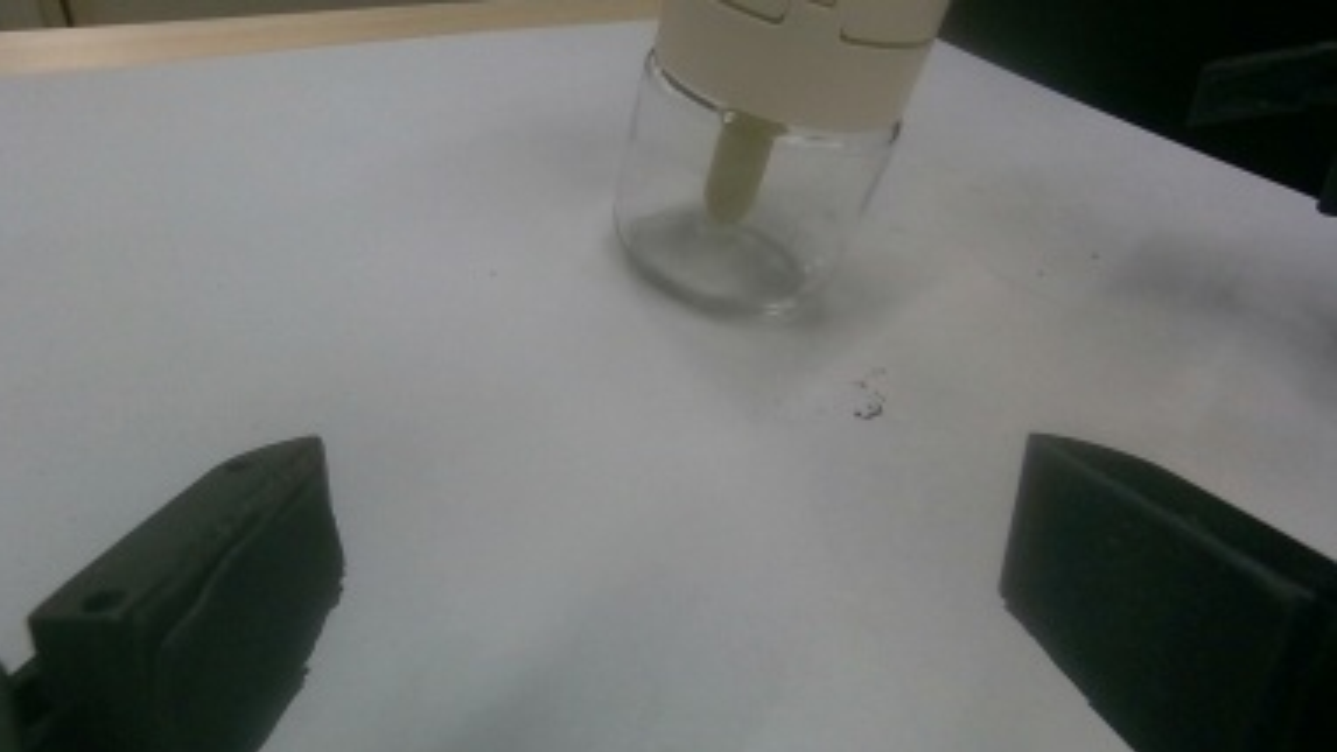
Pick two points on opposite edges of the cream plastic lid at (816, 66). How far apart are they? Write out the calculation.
Real span ≈ 7.3 cm
Endpoints: (663, 66), (922, 66)
Span in the image = 922 − 663 = 259 px
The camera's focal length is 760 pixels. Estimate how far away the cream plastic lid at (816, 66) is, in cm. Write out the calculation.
Distance = focal length × real span / span in the image = 760 × 7.3 / 259 = 21.4 cm
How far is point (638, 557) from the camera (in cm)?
18.2
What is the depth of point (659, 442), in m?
0.213
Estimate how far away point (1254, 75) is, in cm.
28.4
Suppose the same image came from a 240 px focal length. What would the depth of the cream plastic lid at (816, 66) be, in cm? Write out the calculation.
Distance = focal length × real span / span in the image = 240 × 7.3 / 259 = 6.8 cm
